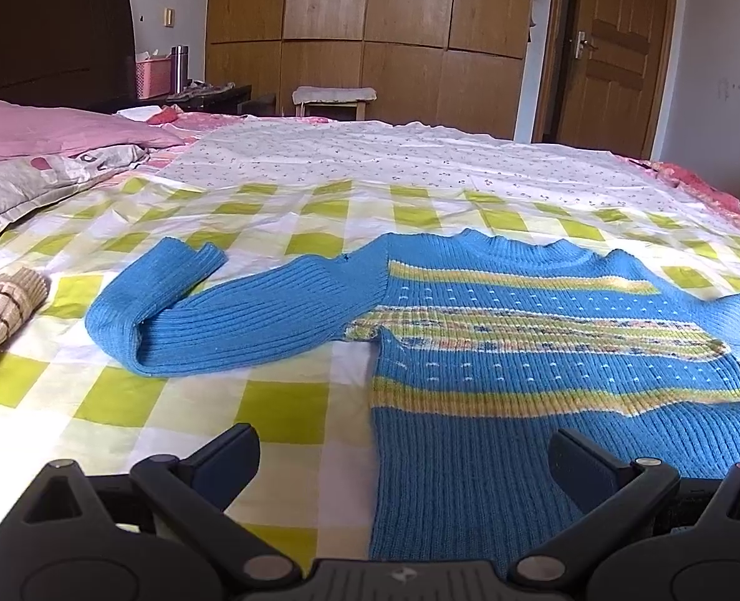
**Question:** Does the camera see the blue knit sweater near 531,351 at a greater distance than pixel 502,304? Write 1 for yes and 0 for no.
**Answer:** 0

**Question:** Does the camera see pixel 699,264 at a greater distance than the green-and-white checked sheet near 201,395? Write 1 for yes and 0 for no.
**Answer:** 1

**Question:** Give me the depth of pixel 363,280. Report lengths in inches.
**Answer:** 15.4 inches or so.

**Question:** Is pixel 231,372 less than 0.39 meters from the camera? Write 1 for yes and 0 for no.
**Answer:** 1

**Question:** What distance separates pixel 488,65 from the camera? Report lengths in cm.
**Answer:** I'd say 214.3 centimeters.

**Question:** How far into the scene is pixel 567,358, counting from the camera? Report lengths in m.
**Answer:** Estimated at 0.313 meters.

